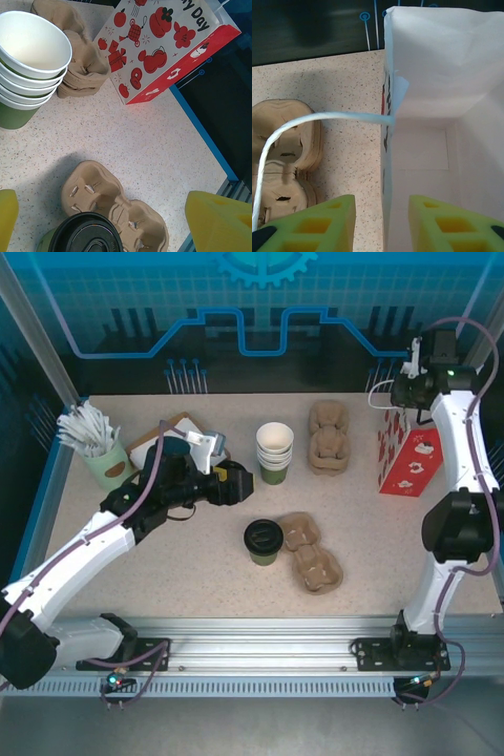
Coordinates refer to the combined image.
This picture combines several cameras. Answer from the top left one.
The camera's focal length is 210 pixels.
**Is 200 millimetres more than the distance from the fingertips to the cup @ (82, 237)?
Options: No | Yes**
Yes

